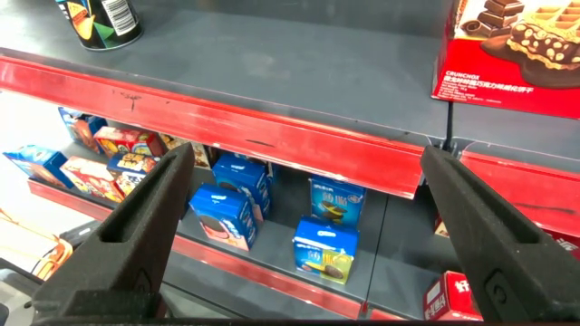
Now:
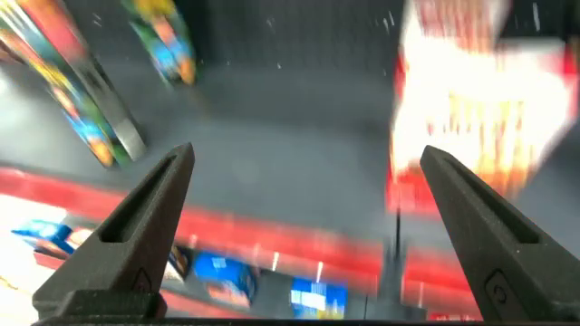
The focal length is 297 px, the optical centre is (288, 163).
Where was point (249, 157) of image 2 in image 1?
[262, 47]
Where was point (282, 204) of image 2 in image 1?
[298, 91]
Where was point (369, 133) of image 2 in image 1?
[410, 31]
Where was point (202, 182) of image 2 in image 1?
[202, 68]
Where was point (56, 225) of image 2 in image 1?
[50, 151]
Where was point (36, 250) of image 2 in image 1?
[30, 178]
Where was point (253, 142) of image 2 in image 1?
[267, 35]
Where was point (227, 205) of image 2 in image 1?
[230, 89]
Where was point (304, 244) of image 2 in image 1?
[324, 132]
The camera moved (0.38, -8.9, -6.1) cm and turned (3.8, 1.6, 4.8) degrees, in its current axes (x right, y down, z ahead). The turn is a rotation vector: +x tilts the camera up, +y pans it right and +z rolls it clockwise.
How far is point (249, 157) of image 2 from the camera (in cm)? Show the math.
Match in image 1: (262, 47)
Lens distortion: small
Corrected for the turn = (262, 47) rotated by (-3.8, -1.6, -4.8) degrees = (246, 72)
Disparity in y = 72 - 157 = -85 px
Pixels from centre = 72 - 163 = -91 px
Depth = (focal length × move down - pixels from centre × move ahead) / disparity = (297 × (-8.9) - (-91) × (-6.1)) / (-85) = (-2643.3 - 555.1) / (-85) = -3198.4 / (-85) = 37.6 cm
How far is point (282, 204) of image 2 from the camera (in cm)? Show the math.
Match in image 1: (298, 91)
Lens distortion: small
Corrected for the turn = (298, 91) rotated by (-3.8, -1.6, -4.8) degrees = (284, 111)
Disparity in y = 111 - 204 = -93 px
Pixels from centre = 111 - 163 = -52 px
Depth = (focal length × move down - pixels from centre × move ahead) / disparity = (297 × (-8.9) - (-52) × (-6.1)) / (-93) = (-2643.3 - 317.2) / (-93) = -2960.5 / (-93) = 31.8 cm
